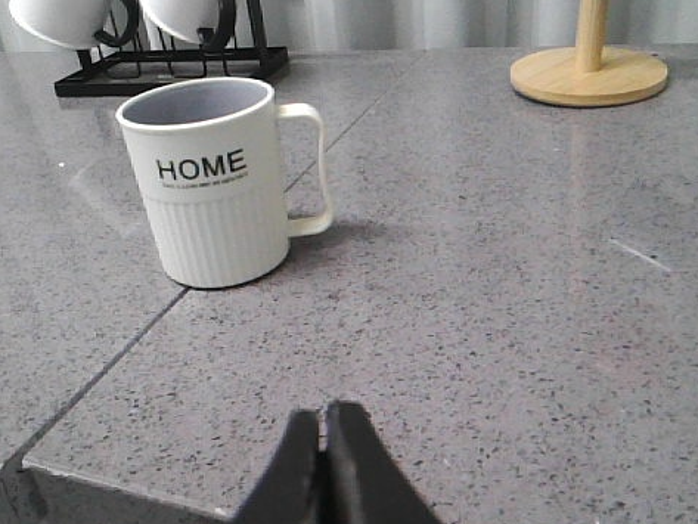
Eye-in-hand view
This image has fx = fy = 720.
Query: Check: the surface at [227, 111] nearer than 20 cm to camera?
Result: No
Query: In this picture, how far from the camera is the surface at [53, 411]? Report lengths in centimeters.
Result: 31.9 cm
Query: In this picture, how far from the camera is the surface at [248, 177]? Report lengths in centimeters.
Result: 36.9 cm
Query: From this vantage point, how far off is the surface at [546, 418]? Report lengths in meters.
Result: 0.290 m
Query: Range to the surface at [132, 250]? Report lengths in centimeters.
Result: 44.8 cm
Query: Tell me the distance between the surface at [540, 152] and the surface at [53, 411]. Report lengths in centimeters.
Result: 36.3 cm
